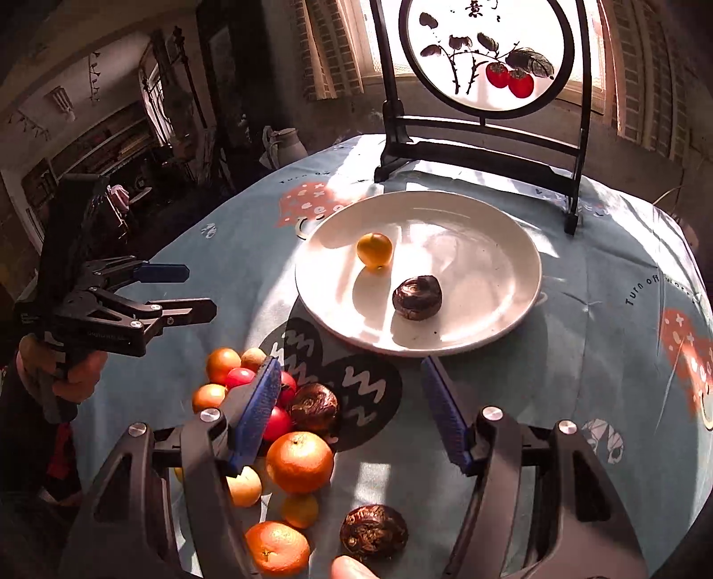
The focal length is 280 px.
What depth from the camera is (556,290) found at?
236 millimetres

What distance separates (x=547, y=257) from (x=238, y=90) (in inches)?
68.06

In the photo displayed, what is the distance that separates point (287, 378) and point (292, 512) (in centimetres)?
10.6

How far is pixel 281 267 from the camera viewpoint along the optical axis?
0.337m

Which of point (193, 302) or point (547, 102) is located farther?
point (547, 102)

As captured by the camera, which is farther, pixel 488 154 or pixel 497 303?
pixel 488 154

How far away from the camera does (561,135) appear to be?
0.624 m

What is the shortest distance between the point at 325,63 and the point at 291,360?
122.7cm

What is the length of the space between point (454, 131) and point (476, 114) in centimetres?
65.0

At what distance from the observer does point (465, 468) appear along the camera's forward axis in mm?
62

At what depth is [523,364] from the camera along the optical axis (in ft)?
0.630

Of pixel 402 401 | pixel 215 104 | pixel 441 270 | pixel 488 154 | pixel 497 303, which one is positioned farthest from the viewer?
pixel 215 104

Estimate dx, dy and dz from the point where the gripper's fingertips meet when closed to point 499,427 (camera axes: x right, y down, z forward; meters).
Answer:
(0.043, 0.004, -0.063)

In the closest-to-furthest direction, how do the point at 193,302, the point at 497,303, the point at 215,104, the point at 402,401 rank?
the point at 193,302 < the point at 402,401 < the point at 497,303 < the point at 215,104

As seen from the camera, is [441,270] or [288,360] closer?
[288,360]

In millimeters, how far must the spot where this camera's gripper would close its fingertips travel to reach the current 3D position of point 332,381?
102

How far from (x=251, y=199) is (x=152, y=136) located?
14.212 ft

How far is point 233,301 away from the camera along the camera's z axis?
0.309 m

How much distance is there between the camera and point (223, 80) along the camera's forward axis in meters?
1.206

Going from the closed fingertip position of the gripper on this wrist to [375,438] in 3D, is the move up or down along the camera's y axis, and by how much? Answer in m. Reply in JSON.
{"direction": "down", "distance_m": 0.072}

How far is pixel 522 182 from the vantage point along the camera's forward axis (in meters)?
0.408

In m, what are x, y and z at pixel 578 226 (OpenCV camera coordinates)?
(0.338, -0.097, 0.300)

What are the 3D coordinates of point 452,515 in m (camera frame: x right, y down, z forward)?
(0.065, 0.148, 0.126)

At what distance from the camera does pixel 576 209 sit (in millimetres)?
289

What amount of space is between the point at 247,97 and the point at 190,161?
1.590 metres

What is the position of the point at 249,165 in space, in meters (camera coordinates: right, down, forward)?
(-0.696, -0.835, 1.607)

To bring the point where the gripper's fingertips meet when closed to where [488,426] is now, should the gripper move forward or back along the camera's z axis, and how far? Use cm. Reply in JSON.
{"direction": "back", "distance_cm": 6.1}
